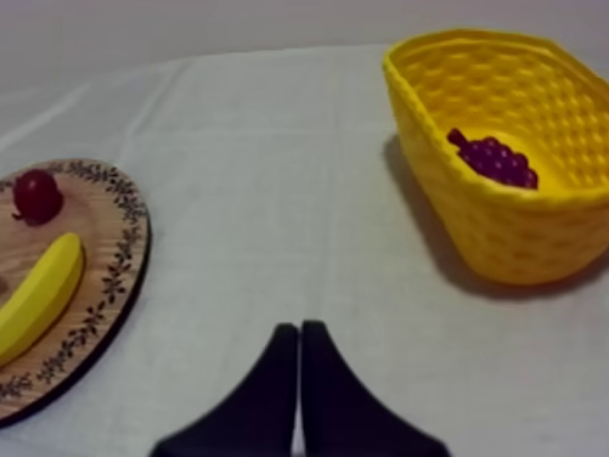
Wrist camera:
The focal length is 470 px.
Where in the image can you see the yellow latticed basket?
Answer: column 505, row 219
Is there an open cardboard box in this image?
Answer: Nope
